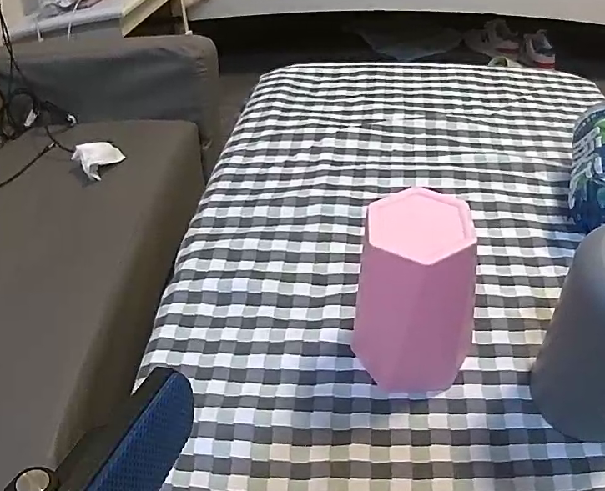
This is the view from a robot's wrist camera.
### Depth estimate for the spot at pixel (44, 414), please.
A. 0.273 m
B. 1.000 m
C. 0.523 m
C

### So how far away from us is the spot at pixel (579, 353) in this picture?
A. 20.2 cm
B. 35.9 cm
A

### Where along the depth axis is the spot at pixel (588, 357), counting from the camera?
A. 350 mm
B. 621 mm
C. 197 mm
C

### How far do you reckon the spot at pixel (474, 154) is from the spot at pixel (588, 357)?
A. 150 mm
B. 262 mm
B

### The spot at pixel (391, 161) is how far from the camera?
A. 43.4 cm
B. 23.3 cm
A

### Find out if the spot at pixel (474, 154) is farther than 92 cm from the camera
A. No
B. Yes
A

